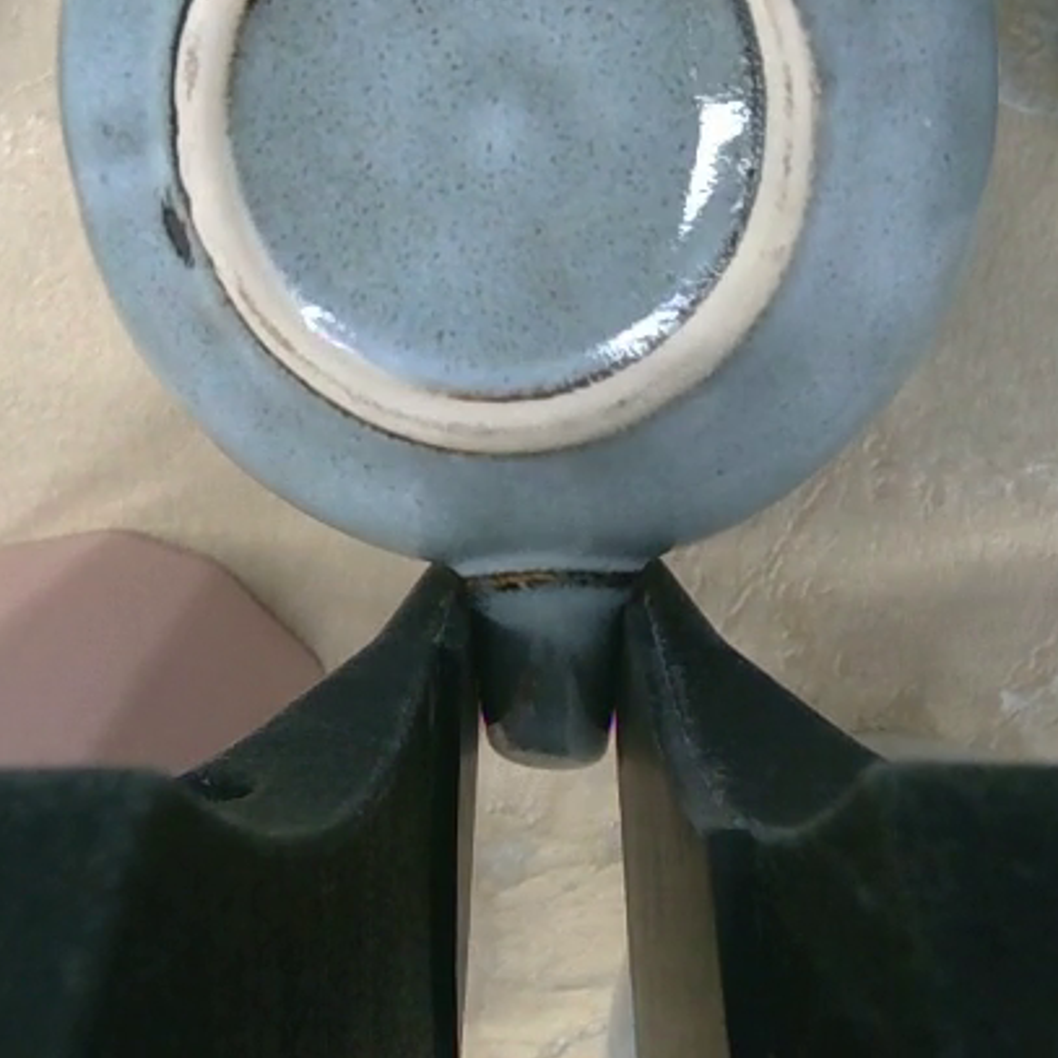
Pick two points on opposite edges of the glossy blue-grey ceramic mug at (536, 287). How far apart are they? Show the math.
Real span ≈ 7.5 cm
Opposite edges: (110, 287), (950, 287)
Span in pixels = 950 − 110 = 840 px
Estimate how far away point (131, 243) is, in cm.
9.7
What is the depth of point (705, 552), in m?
0.19
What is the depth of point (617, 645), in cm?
12.5
